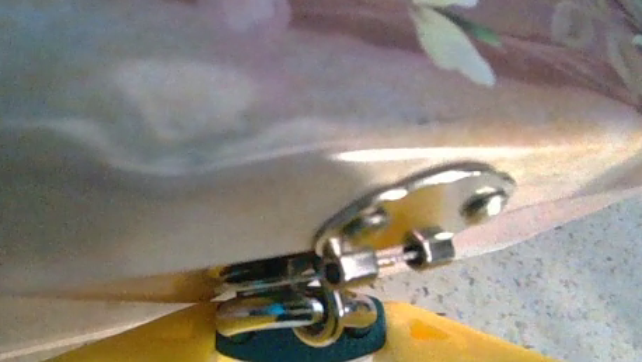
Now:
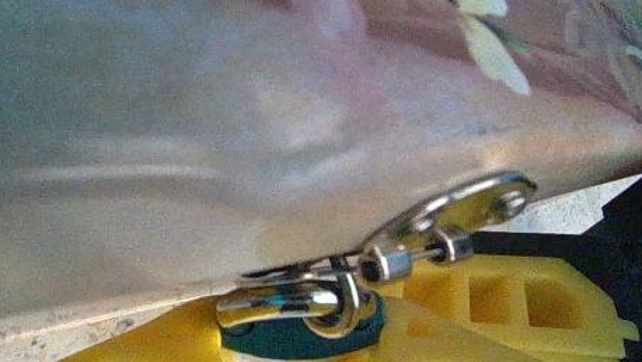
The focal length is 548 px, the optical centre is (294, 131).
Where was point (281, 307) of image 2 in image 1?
moved
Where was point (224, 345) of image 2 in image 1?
on the gripper
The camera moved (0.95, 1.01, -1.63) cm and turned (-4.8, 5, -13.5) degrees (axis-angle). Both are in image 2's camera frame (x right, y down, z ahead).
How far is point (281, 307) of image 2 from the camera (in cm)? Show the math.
In image 1: it moved, so can't triangulate
Estimated depth: about 7.2 cm
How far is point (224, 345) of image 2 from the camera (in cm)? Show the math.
In image 1: it moves with the camera, so can't triangulate
Estimated depth: about 7.6 cm
